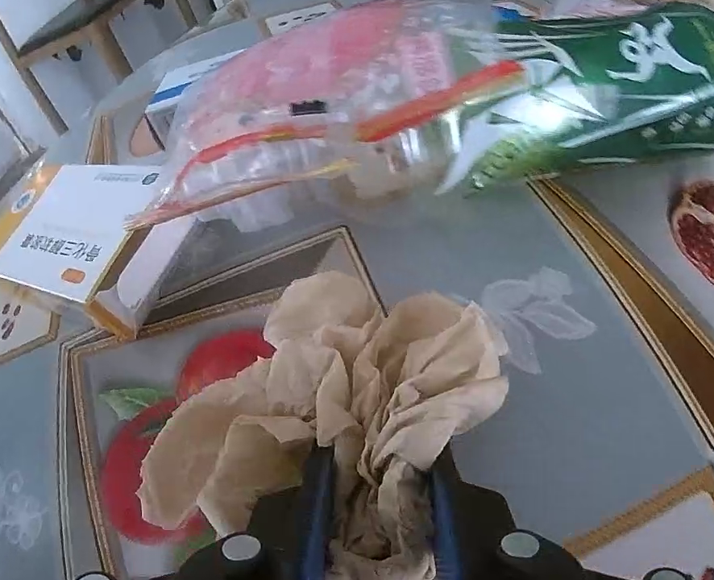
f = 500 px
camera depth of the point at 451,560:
0.074 m
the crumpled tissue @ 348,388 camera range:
0.117 m
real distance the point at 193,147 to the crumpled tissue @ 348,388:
0.084 m
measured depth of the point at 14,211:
0.211 m
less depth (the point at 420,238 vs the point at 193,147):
The point at 193,147
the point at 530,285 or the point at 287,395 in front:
The point at 287,395
